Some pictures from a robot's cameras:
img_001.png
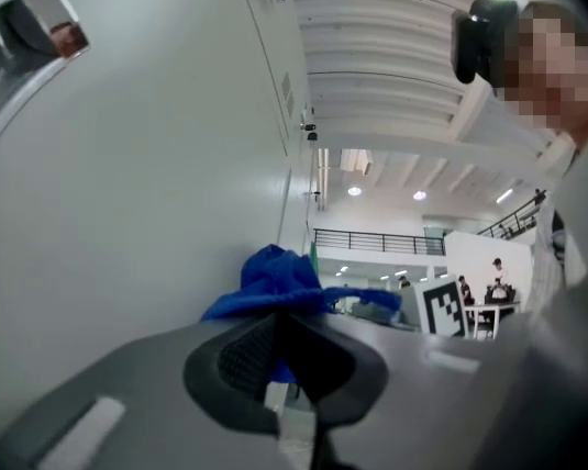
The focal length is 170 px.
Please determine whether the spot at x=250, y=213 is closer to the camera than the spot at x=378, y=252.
yes
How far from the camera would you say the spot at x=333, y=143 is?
159.3 cm
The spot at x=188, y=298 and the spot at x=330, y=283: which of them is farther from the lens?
the spot at x=330, y=283
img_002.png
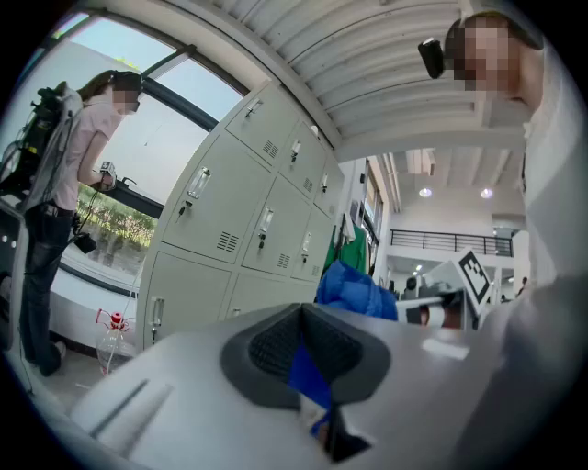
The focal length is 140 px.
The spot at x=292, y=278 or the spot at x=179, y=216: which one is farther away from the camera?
the spot at x=292, y=278
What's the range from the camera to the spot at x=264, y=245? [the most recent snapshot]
59.3 cm
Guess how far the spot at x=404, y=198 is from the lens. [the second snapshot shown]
501.5 cm
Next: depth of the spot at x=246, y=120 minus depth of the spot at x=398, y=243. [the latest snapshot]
-480.7 cm
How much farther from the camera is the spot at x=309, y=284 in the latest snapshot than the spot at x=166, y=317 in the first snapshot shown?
77.6 cm
